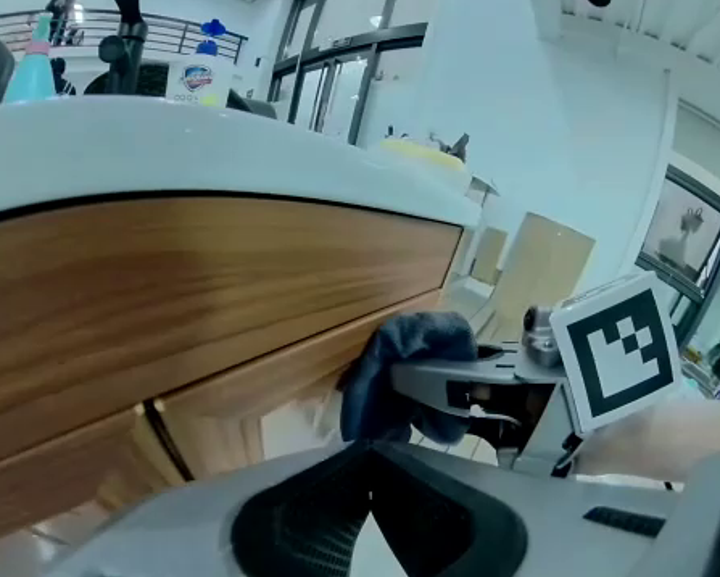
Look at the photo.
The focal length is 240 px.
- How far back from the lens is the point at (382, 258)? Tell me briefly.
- Approximately 6.3 inches.
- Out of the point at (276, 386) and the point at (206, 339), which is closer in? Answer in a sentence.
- I'd say the point at (206, 339).
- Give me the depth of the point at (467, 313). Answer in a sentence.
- The depth is 62.2 inches.
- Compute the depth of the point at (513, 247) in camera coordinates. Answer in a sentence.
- The depth is 76.4 inches.
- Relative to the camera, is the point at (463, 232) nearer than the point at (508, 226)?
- yes
